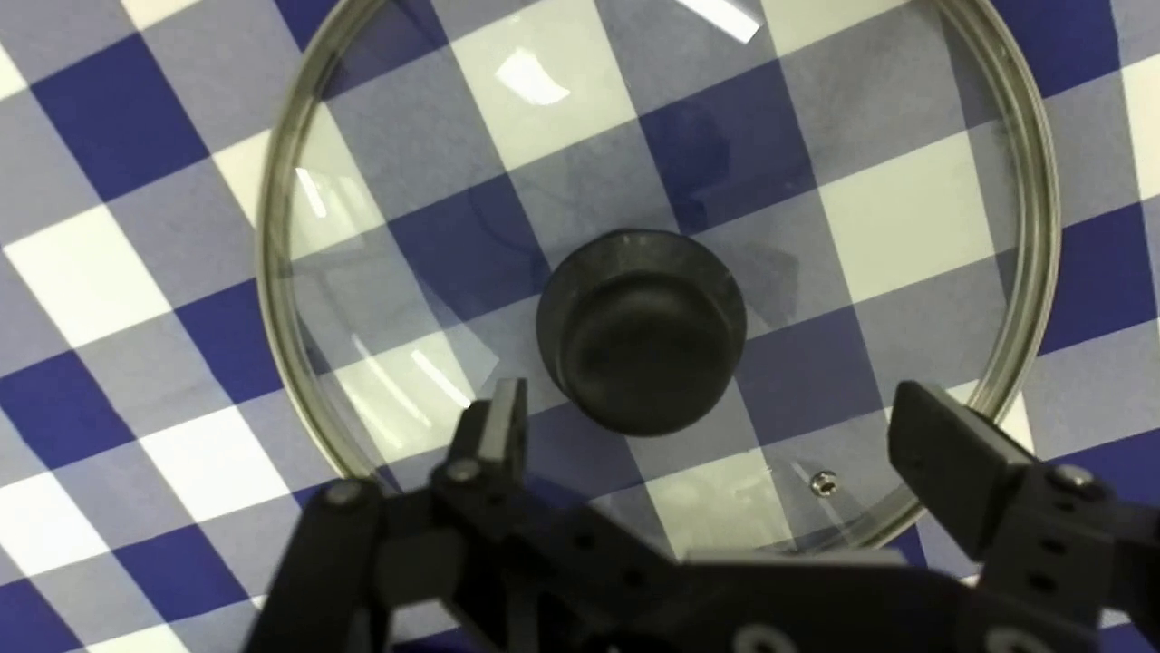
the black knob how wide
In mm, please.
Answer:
55 mm
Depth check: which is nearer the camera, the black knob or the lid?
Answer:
The black knob
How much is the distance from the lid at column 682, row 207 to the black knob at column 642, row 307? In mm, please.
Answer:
57 mm
